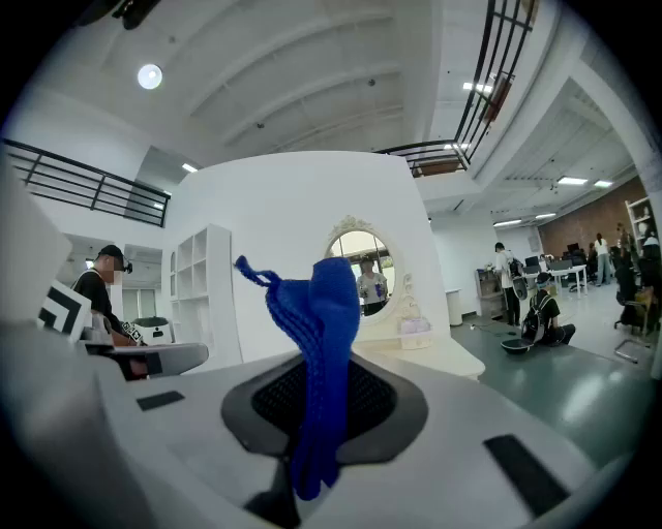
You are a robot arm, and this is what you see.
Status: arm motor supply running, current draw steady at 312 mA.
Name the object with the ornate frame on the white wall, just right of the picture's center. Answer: A mirror
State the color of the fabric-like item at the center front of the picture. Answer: The item is blue.
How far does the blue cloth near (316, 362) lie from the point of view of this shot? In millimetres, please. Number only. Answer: 80
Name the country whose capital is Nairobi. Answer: Nairobi is the capital of Kenya.
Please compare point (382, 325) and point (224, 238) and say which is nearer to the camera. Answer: point (382, 325)
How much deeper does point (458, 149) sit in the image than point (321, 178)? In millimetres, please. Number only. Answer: 1027
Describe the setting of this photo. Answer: A large indoor workspace
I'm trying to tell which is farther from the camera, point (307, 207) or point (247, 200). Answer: point (247, 200)
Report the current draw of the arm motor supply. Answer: The current draw is 312 mA.
